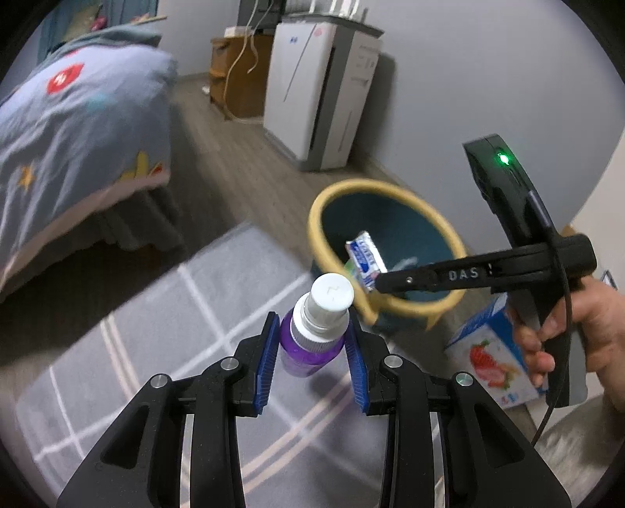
**Question:** Estimate the camera's range to point 228,206. (Unit: meters) No need to be exact. Leave out the unit.
**Answer:** 0.69

**Question:** dist point 221,309 to point 219,135? (Unit: meters) No need to be exact. Leave out the unit.
**Answer:** 1.04

**Question:** distance point 225,151 and point 138,299
(Unit: meters) No need to be exact. Leave out the unit.
**Answer:** 0.84

**Question:** the camera and point 219,135 less than 2 metres apart? Answer yes or no.
**Answer:** yes

